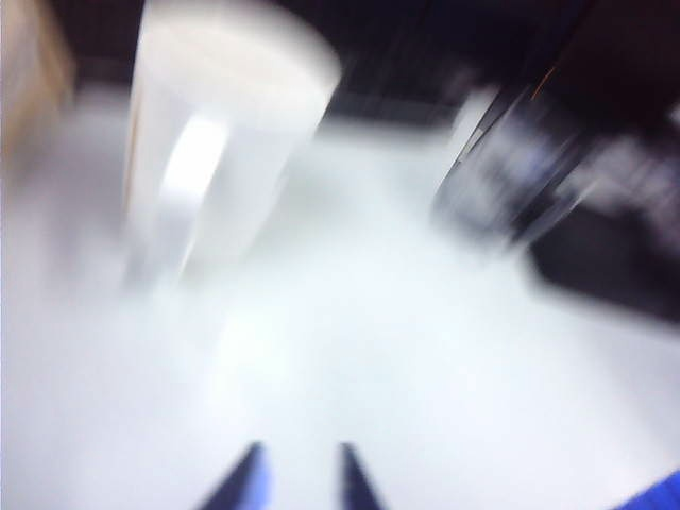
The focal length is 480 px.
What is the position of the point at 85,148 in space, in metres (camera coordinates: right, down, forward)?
(-0.173, -0.071, 0.319)

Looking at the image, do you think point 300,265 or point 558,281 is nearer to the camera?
point 300,265

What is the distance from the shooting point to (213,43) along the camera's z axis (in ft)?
0.757

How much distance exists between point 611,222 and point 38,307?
619 millimetres

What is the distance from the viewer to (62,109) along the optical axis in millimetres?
313

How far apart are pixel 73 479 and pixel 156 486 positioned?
31 millimetres

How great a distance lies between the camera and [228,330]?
265 mm

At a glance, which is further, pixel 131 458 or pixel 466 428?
pixel 466 428

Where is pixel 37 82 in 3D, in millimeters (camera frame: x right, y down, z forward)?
(-180, -100, 279)

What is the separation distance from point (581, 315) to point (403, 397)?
0.231m

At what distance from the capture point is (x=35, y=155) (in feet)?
0.966

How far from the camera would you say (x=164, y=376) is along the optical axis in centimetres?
23.2

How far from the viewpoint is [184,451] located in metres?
0.212

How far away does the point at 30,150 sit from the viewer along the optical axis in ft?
0.922

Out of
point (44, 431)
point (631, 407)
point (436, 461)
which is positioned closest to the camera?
point (44, 431)

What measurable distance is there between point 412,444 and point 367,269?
13.0cm

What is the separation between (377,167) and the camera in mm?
467

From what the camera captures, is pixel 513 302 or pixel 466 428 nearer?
pixel 466 428

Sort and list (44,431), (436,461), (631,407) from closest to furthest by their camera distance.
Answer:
(44,431)
(436,461)
(631,407)

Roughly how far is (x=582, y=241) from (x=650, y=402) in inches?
8.01

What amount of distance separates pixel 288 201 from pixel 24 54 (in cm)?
18.2

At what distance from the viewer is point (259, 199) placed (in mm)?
225

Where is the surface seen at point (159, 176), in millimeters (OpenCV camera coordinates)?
(-83, -35, 212)
